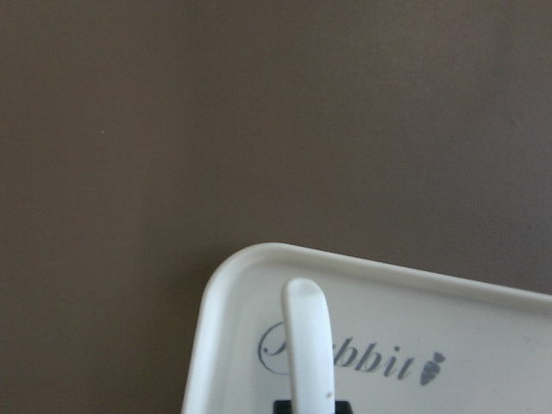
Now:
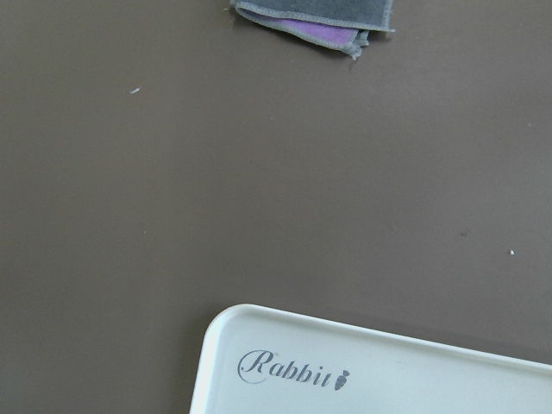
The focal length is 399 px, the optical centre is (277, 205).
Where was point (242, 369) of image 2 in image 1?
[266, 352]
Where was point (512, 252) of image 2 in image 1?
out of view
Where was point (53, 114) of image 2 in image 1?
out of view
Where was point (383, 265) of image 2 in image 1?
[499, 179]
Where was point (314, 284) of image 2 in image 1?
[383, 212]
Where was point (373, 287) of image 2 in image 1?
[481, 216]
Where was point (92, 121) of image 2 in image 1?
out of view
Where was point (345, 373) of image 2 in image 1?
[438, 357]
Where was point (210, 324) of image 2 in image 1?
[212, 276]
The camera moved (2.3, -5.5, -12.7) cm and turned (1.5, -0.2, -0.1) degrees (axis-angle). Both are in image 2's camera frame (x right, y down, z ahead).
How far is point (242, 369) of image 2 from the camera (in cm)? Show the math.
Match in image 1: (266, 352)
Lens distortion: small
With the camera's turn undone = (266, 352) rotated by (-1.5, 0.2, 0.1) degrees = (267, 364)
Shift in x = 267 - 242 = 25 px
Pixels from centre = 267 - 277 = -10 px
Depth = (focal length * move right - pixels from centre * move ahead) / shift = (399 * 2.3 - (-10) * (-12.7)) / 25 = (917.7 - 127) / 25 = 790.7 / 25 = 31.6 cm
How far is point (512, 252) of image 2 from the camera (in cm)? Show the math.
Match in image 1: out of view, so can't triangulate
Depth by eye: about 31.1 cm
